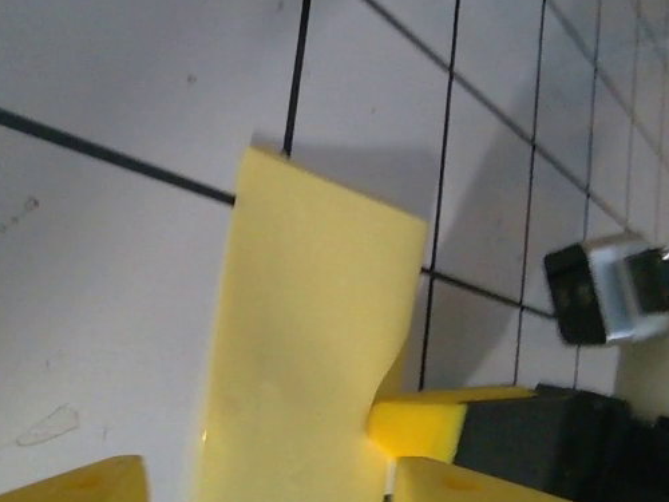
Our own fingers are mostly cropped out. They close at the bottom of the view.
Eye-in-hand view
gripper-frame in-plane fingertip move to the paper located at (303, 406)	1.3 centimeters to the right and 4.9 centimeters down
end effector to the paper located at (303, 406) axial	8.1 centimeters
